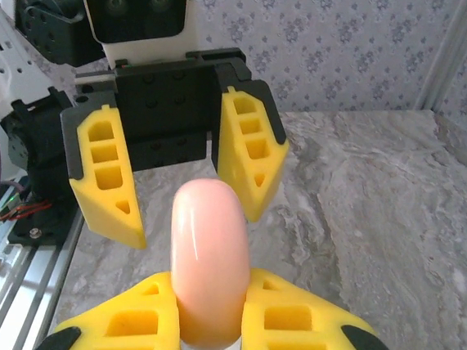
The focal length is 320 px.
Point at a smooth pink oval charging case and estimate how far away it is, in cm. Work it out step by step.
Location: (209, 269)
Opposite edges: (170, 264), (249, 264)
Size in pixels = 249 - 170 = 79 px
Physical size: about 2.0 cm
Distance = focal length * physical size / size in pixels = 320 * 2.0 / 79 = 8.1 cm
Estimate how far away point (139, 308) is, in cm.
7.2
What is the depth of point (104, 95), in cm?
15.4
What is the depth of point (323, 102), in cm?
75.9
